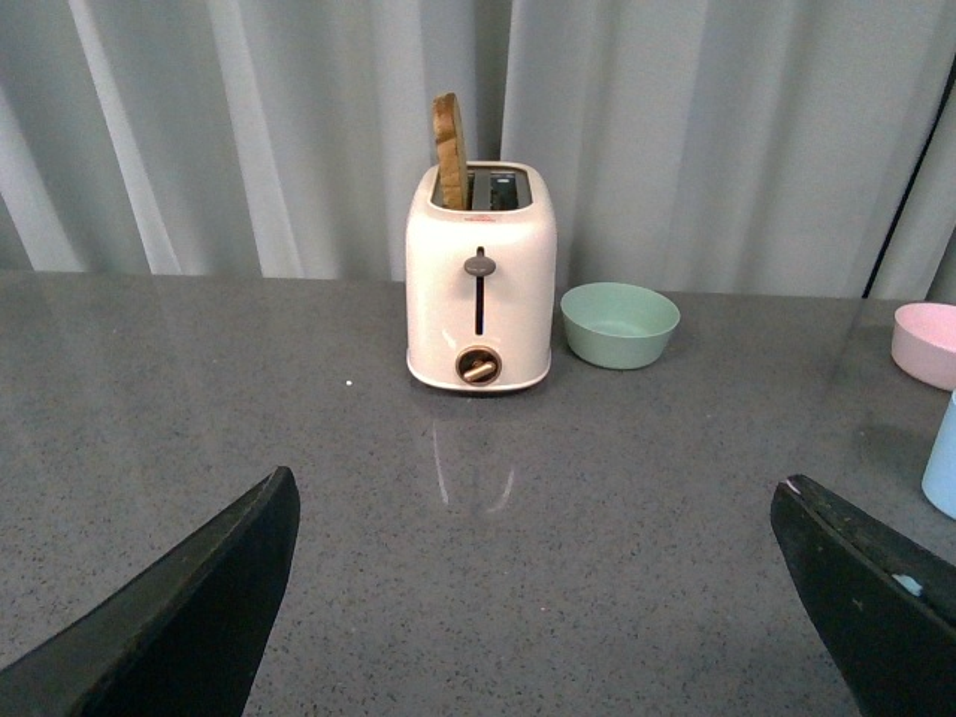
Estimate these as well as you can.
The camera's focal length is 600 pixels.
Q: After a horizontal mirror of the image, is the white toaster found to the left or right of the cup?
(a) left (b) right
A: b
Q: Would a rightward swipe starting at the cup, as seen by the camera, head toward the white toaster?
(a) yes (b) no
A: b
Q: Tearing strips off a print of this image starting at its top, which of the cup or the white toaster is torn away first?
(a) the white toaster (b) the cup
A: a
